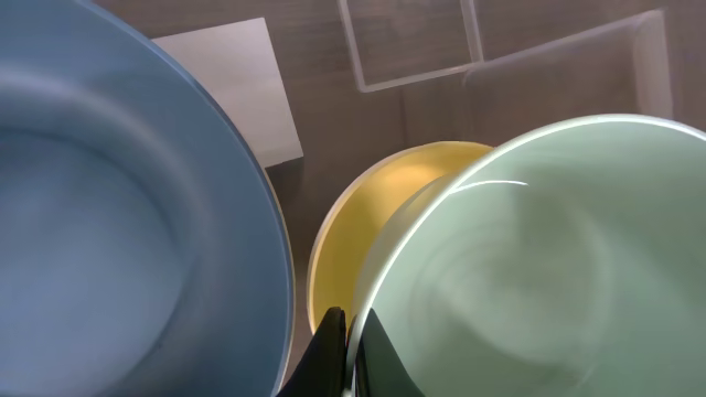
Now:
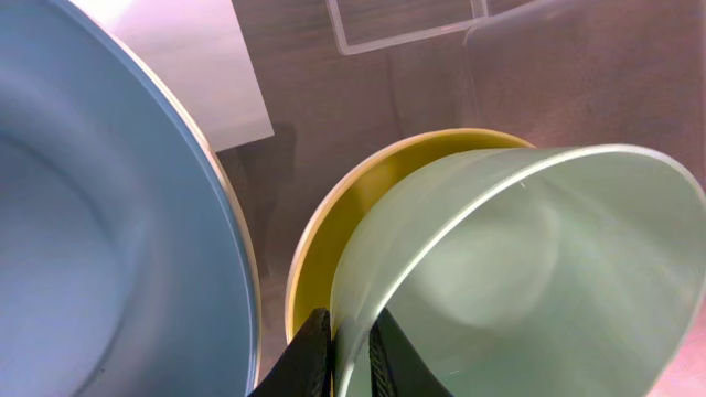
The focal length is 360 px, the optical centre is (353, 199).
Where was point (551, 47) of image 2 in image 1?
[540, 86]
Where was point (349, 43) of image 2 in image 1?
[366, 83]
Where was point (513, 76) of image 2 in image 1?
[507, 110]
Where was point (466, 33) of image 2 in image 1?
[465, 74]
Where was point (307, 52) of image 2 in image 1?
[332, 90]
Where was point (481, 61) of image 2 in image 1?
[479, 97]
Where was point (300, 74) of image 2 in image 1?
[326, 108]
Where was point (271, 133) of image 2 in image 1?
[301, 155]
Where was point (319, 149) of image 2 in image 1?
[340, 170]
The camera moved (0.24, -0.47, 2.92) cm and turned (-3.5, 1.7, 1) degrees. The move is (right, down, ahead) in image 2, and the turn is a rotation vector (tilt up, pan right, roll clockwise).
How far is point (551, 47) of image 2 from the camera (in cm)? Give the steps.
Match in image 1: (540, 86)
Lens distortion: small
Corrected for the turn = (540, 86) rotated by (3.5, -1.7, -1) degrees = (528, 60)
Disparity in x = 528 - 551 = -23 px
Pixels from centre = 528 - 353 = 175 px
Depth = (focal length × move right - pixels from centre × move ahead) / disparity = (360 × 0.24 - 175 × 2.92) / (-23) = (86.4 - 511) / (-23) = -424.6 / (-23) = 18.5 cm
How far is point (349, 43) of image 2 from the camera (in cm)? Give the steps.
Match in image 1: (366, 83)
Lens distortion: small
Corrected for the turn = (366, 83) rotated by (3.5, -1.7, -1) degrees = (353, 58)
Disparity in y = 58 - 43 = 15 px
Pixels from centre = 58 - 199 = -141 px
Depth = (focal length × move down - pixels from centre × move ahead) / disparity = (360 × (-0.47) - (-141) × 2.92) / 15 = (-169.2 - (-411.72)) / 15 = 242.52 / 15 = 16.2 cm
